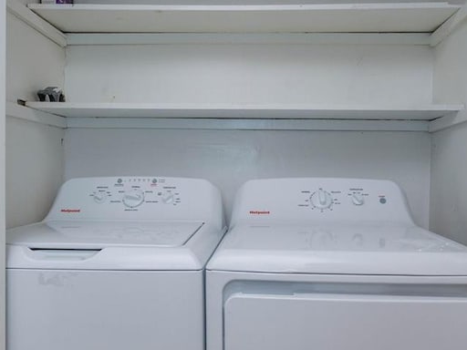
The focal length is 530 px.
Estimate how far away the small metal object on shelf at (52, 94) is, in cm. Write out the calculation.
Edge pixels: (35, 95), (64, 95)
Actual span ≈ 10.1 cm
Apparent span = 64 - 35 = 29 px
Depth = focal length × actual span / apparent span = 530 × 10.1 / 29 = 184.6 cm
